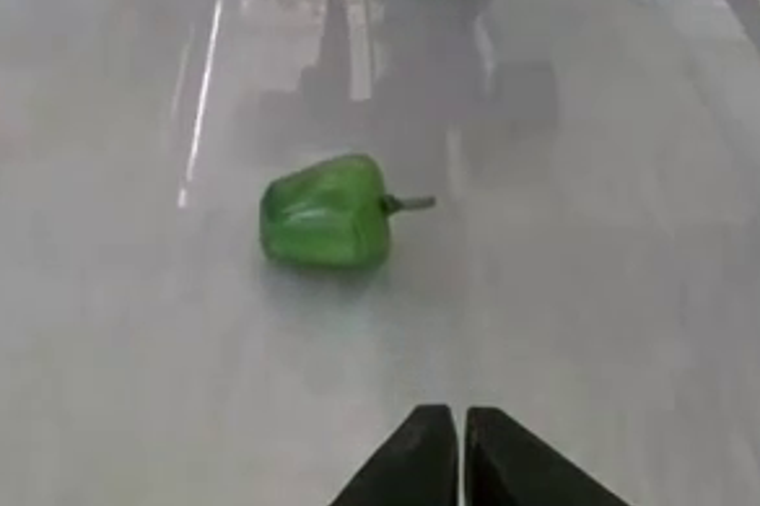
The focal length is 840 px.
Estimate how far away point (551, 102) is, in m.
0.301
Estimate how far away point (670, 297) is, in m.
0.234
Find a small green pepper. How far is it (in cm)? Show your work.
Position in the image: (328, 206)
Endpoints: (260, 211), (400, 211)
Size in pixels = 400 - 260 = 140 px
Real size: about 3.7 cm
Distance from the camera = focal length * real size / size in pixels = 840 * 3.7 / 140 = 22.2 cm
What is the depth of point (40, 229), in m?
0.233
